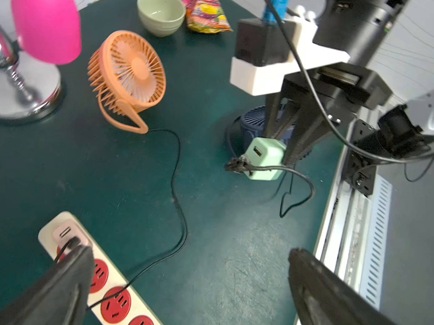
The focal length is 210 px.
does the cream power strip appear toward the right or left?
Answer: Left.
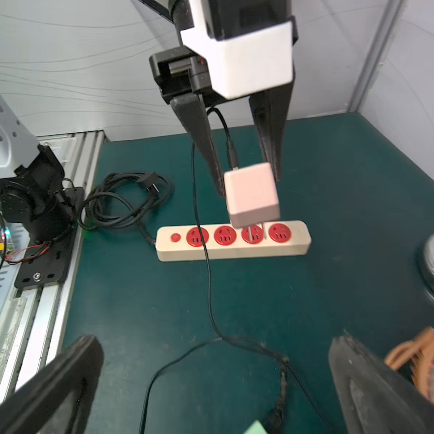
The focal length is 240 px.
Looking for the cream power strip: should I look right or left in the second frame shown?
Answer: Right.
